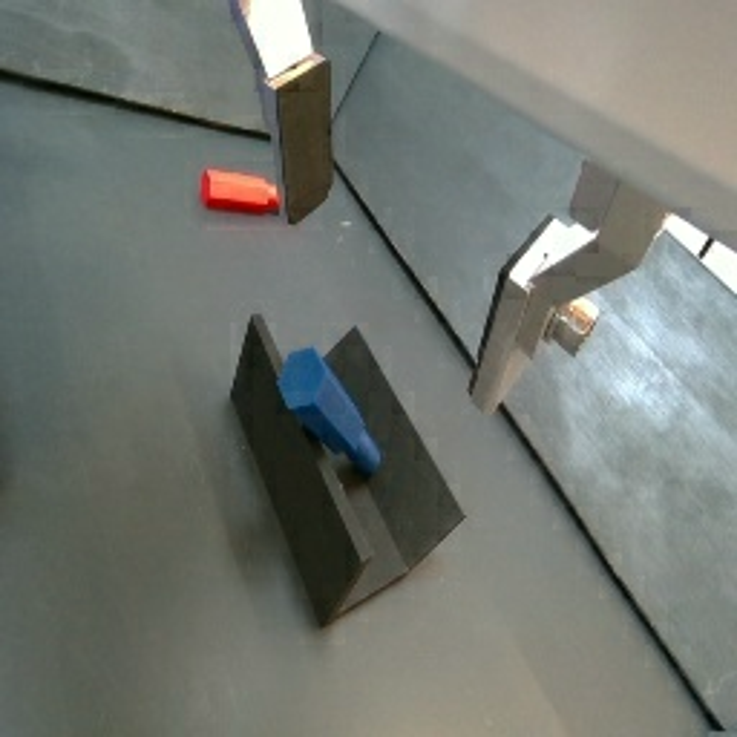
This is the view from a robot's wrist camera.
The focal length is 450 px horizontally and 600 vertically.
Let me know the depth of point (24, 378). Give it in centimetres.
22.5 centimetres

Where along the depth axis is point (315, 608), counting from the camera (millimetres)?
224 millimetres

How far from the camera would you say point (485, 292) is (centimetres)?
43.8 centimetres

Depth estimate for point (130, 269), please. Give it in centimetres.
30.2 centimetres

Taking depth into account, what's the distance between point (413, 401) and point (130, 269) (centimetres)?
21.6 centimetres

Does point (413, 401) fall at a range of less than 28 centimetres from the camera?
Nope

